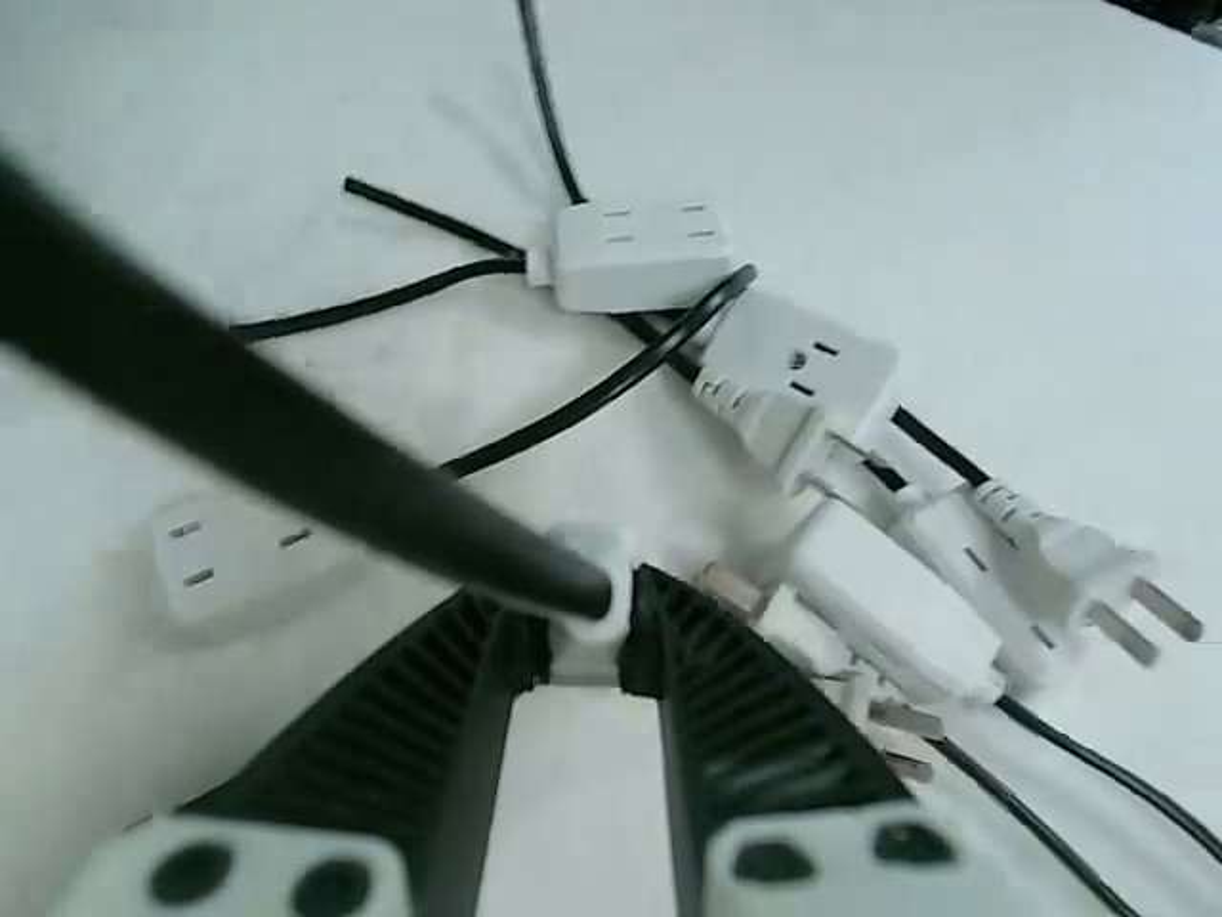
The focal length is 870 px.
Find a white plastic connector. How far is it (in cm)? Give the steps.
Location: (631, 256)
Opposite edges: (527, 258), (731, 254)
Size in pixels = √((731 − 527)² + (258 − 254)²) = 204 px
Real size ≈ 5.8 cm
Distance = focal length × real size ÷ size in pixels = 870 × 5.8 ÷ 204 = 24.7 cm
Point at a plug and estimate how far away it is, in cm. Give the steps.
Location: (1089, 577)
Opposite edges: (1058, 627), (1103, 532)
Size in pixels = √((1103 − 1058)² + (627 − 532)²) = 105 px
Real size ≈ 2.5 cm
Distance = focal length × real size ÷ size in pixels = 870 × 2.5 ÷ 105 = 20.7 cm
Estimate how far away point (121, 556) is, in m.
0.209
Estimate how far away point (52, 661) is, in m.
0.195
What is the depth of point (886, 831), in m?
0.078
